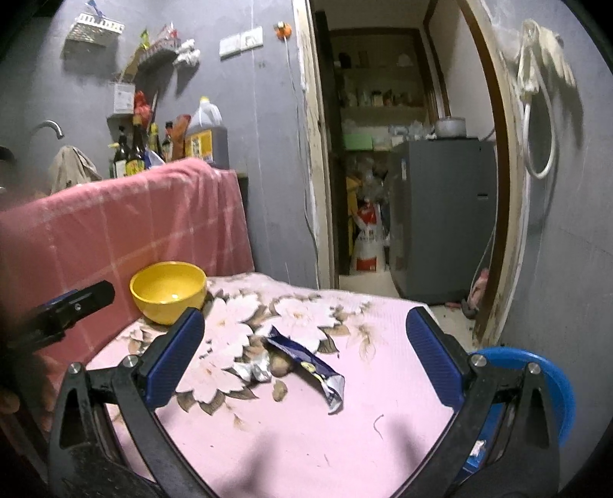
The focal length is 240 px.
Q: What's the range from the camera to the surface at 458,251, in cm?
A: 96.3 cm
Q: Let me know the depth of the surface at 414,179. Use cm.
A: 92.0 cm
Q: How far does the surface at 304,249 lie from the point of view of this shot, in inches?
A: 29.8 in
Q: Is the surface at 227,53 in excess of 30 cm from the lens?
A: yes
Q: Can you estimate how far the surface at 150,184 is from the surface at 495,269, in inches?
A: 43.3 in
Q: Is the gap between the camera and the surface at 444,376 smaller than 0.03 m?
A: no
